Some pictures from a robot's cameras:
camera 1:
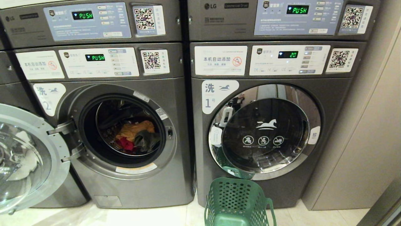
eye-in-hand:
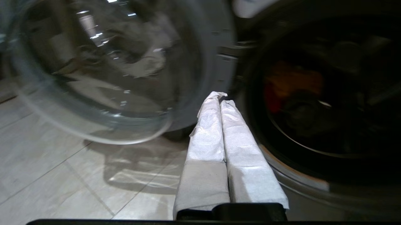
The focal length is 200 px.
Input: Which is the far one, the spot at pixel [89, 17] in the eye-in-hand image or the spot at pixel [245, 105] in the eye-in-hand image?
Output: The spot at pixel [245, 105] in the eye-in-hand image.
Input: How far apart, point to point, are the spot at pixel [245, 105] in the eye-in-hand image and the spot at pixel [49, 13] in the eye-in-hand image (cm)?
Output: Roughly 51 cm.
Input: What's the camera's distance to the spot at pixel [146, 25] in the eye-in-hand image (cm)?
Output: Roughly 41 cm.
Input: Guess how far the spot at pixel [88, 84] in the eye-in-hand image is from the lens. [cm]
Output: Roughly 54 cm.
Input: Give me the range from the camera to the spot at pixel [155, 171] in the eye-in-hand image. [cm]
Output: Roughly 91 cm.
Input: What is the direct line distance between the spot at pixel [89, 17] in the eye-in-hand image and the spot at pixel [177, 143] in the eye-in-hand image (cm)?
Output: Roughly 69 cm.
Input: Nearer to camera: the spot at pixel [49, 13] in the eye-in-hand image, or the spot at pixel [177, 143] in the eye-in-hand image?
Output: The spot at pixel [49, 13] in the eye-in-hand image.
